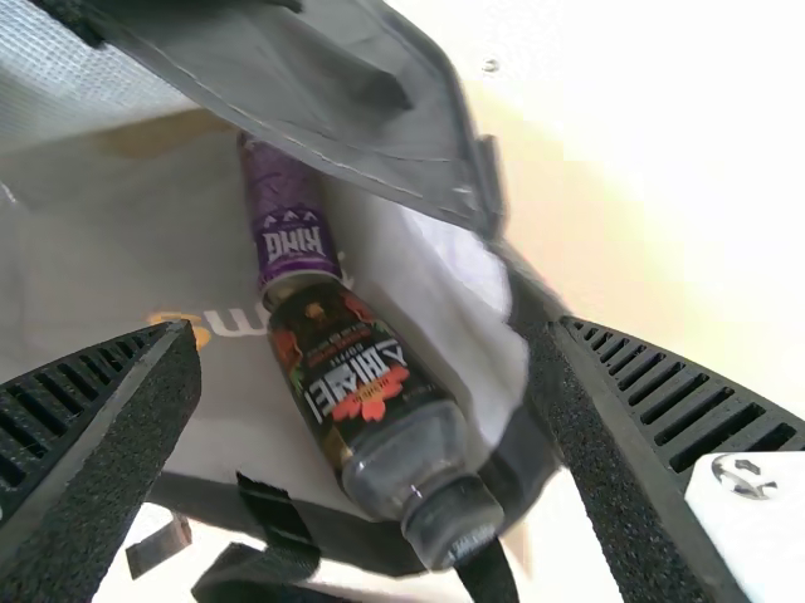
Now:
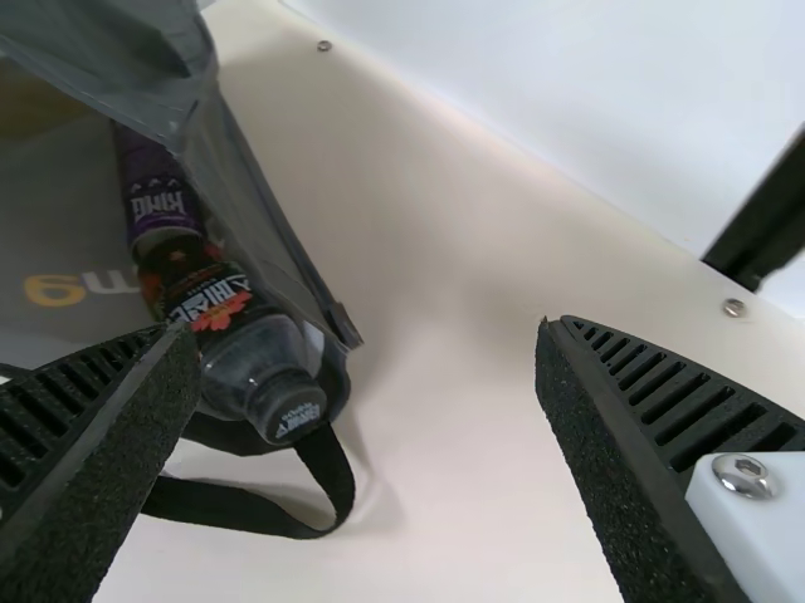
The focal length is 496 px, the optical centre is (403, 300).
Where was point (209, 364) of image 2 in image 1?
[361, 464]
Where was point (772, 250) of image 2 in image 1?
out of view
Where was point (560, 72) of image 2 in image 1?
out of view
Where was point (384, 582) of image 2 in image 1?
out of view
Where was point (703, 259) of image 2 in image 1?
out of view
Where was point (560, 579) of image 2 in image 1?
out of view
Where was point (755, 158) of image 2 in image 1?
out of view
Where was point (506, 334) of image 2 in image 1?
hidden
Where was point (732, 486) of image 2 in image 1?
on the gripper
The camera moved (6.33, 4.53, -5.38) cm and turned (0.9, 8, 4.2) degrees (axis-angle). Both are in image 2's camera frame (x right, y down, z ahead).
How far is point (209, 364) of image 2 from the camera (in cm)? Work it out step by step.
In image 1: (361, 464)
Lens distortion: small
Corrected for the turn = (361, 464) rotated by (-0.9, -8, -4.2) degrees = (302, 481)
Disparity in y = 481 − 364 = 117 px
Pixels from centre = 481 − 300 = 181 px
Depth = (focal length × move down − pixels from centre × move ahead) / disparity = (496 × 4.53 − 181 × (-5.38)) / 117 = (2246.88 − (-973.78)) / 117 = 3220.66 / 117 = 27.5 cm
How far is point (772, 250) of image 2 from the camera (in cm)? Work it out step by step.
In image 1: out of view, so can't triangulate
Depth ≈ 30.0 cm
